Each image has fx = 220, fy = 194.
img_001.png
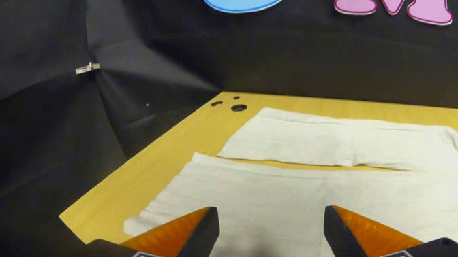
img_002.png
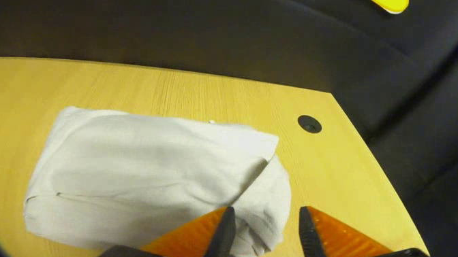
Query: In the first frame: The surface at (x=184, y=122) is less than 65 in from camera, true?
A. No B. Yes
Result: B. Yes
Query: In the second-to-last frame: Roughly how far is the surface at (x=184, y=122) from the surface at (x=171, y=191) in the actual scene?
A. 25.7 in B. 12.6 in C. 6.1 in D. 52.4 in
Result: B. 12.6 in
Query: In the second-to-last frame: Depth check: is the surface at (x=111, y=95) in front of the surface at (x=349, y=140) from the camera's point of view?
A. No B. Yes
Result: A. No
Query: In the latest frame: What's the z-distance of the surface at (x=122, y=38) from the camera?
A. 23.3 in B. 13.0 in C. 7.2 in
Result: B. 13.0 in
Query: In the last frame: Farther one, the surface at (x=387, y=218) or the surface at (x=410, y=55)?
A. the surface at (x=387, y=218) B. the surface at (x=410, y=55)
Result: B. the surface at (x=410, y=55)
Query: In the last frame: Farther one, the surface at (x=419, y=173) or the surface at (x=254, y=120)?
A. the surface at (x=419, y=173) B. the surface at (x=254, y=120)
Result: A. the surface at (x=419, y=173)
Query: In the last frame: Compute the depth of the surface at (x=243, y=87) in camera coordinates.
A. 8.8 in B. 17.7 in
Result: B. 17.7 in
